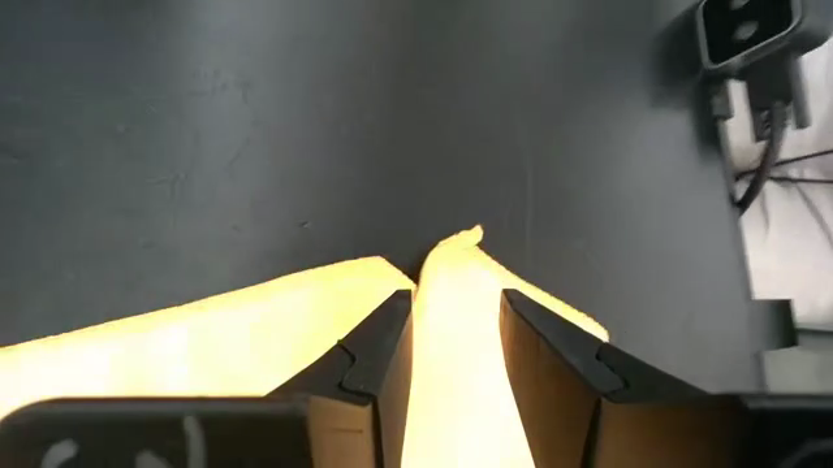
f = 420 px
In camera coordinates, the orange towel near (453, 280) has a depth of 6.5 in.
